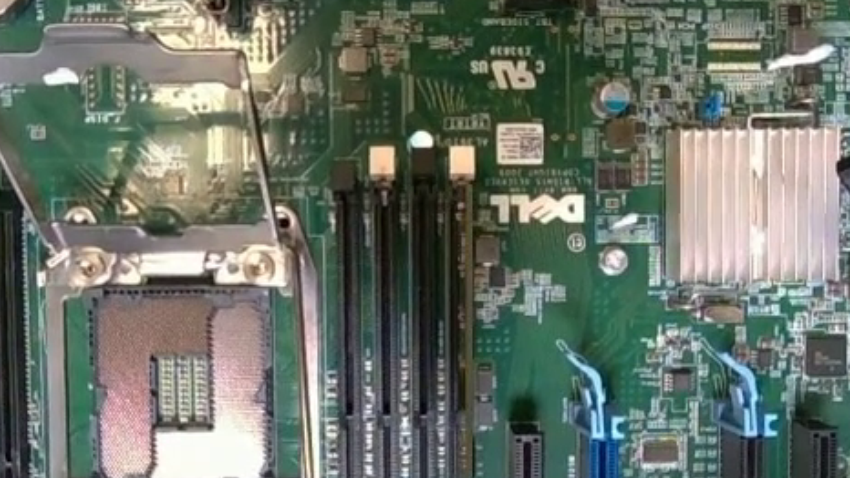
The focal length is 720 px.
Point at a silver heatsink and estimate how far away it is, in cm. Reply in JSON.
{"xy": [752, 196], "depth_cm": 19.3}
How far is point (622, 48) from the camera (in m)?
0.20
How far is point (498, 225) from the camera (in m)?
0.20
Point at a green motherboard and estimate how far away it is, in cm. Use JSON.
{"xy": [473, 128], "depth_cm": 20.2}
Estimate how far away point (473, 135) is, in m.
0.20
